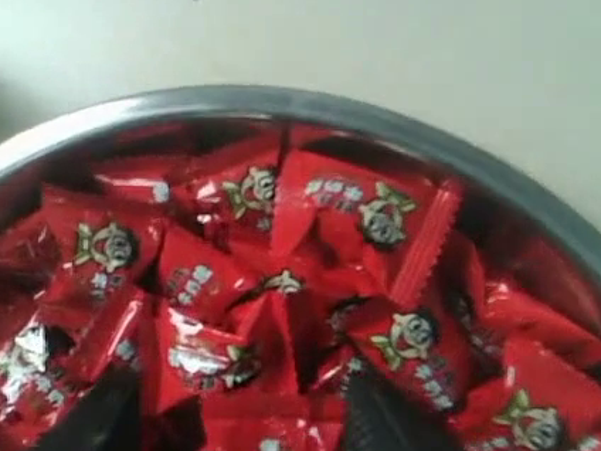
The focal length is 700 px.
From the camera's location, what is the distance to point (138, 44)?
0.685ft

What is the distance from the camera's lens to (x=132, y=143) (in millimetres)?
174

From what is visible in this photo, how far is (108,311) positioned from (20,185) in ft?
0.130

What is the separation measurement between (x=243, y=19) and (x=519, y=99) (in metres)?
0.081

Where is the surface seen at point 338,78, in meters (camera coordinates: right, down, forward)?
(0.011, -0.042, 0.202)

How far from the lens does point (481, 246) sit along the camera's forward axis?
6.90 inches

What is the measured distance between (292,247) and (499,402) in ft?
0.196

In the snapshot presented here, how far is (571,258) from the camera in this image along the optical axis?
157 mm

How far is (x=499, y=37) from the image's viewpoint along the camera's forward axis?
0.651 ft

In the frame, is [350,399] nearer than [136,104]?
Yes

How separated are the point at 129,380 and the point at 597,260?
0.102 metres

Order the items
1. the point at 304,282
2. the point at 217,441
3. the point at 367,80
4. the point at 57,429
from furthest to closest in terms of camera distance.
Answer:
the point at 367,80 > the point at 304,282 > the point at 217,441 > the point at 57,429

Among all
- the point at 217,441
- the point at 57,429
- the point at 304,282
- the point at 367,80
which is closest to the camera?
the point at 57,429

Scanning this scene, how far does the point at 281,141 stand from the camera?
0.173 m

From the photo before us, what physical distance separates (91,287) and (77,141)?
37 mm

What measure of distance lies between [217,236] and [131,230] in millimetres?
22

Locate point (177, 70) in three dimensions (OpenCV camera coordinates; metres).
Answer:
(-0.037, -0.046, 0.207)

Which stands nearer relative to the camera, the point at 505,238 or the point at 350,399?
the point at 350,399

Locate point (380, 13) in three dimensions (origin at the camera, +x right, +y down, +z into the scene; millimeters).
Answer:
(23, -60, 203)

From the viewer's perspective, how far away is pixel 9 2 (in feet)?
0.705

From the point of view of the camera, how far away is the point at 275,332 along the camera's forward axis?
16.9 cm

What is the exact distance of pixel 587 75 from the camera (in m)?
0.195

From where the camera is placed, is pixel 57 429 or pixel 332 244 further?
pixel 332 244
